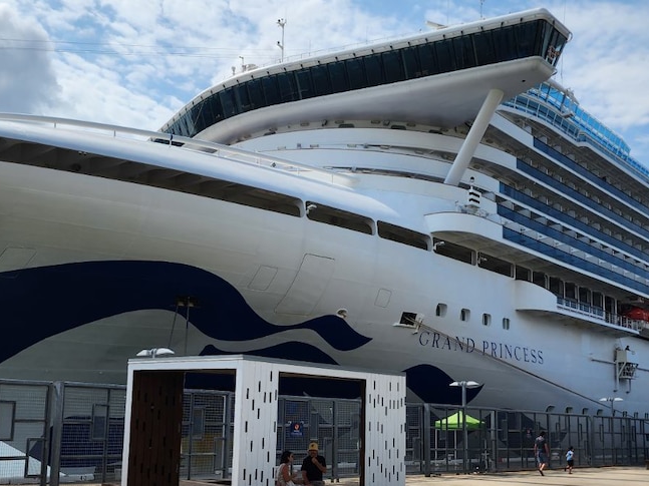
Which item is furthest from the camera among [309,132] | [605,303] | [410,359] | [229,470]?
[605,303]

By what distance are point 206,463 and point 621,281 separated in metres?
21.4

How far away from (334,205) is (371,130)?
6.91 meters

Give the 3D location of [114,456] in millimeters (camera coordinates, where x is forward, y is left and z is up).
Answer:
(13229, 3402, -3474)

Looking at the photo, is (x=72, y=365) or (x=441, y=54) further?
(x=441, y=54)

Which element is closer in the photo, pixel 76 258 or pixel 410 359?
pixel 76 258

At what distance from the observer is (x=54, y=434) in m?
11.7

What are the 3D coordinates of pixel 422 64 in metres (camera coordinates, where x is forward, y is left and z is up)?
(24.07, -2.97, 5.39)

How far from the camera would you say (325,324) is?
62.4 ft

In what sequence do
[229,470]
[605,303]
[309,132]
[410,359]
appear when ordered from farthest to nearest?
1. [605,303]
2. [309,132]
3. [410,359]
4. [229,470]

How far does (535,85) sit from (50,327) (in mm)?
15585

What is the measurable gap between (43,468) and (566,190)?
24.6 m

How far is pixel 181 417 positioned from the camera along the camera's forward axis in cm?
1144

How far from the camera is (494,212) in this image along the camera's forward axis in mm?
24996

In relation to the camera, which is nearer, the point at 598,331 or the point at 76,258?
the point at 76,258

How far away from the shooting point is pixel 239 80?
26.4 m

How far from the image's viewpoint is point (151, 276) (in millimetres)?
16401

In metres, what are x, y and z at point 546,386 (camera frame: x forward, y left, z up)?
(26.09, -7.30, -4.73)

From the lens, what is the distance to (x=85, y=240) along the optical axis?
50.7ft

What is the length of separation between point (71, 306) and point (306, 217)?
5360 millimetres

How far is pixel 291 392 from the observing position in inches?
783

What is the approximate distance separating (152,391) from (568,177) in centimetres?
2491

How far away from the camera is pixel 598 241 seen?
1205 inches
